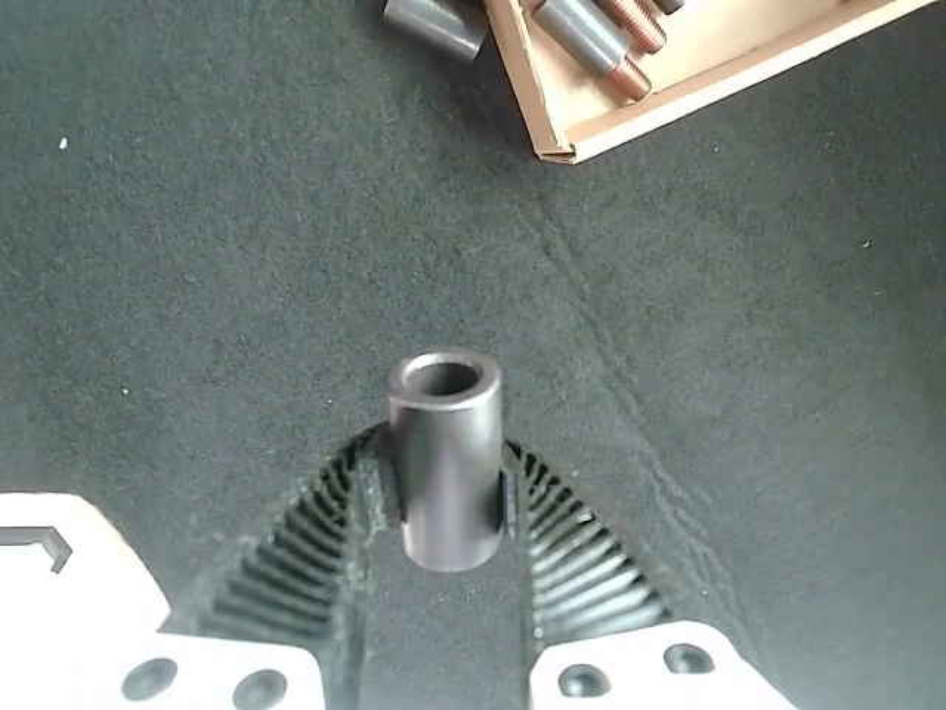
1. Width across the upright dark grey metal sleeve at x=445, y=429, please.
2.0 cm
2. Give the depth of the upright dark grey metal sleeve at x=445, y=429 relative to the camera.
11.2 cm
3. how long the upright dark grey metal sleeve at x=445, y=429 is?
4.2 cm
